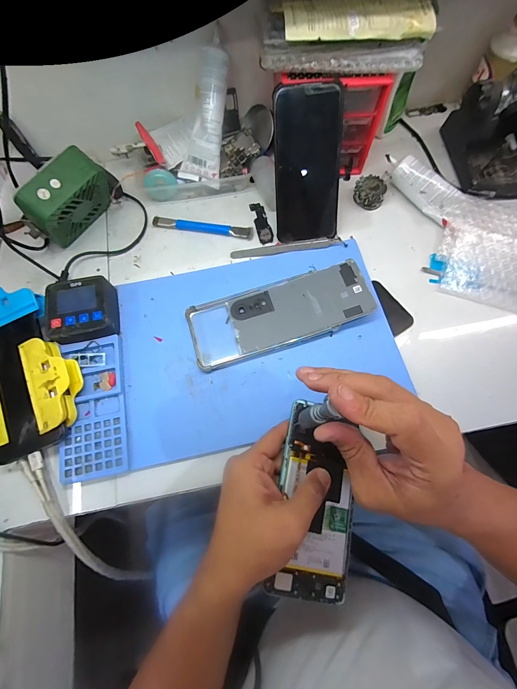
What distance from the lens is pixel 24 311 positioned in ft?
1.116

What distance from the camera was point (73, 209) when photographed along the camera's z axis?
367 mm

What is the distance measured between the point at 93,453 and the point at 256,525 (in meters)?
0.191

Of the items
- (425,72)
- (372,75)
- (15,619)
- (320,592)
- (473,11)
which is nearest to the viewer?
(320,592)

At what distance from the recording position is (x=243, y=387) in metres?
0.340

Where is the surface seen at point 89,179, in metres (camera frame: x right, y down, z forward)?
(-0.195, -0.191, 0.353)

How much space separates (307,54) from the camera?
1.050 ft

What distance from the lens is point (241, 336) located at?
35.4cm

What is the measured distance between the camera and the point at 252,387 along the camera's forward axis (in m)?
0.341

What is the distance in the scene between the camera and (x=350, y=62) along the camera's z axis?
32.6cm

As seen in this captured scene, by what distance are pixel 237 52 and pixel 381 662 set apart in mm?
672

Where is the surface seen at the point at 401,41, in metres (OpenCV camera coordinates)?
(0.151, -0.319, 0.321)

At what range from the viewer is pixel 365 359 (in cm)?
34.3

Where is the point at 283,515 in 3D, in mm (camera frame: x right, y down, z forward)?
(19, 131, 233)

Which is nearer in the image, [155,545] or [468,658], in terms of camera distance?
[468,658]

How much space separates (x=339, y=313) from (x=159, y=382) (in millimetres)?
218

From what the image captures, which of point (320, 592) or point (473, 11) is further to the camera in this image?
point (473, 11)

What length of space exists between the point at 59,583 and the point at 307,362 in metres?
0.392

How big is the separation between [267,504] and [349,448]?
0.264 feet

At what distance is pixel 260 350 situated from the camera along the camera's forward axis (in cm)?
34.9

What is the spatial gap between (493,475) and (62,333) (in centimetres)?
126.7

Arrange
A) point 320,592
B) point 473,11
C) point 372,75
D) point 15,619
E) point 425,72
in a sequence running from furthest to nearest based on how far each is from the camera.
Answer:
point 425,72 → point 473,11 → point 372,75 → point 15,619 → point 320,592
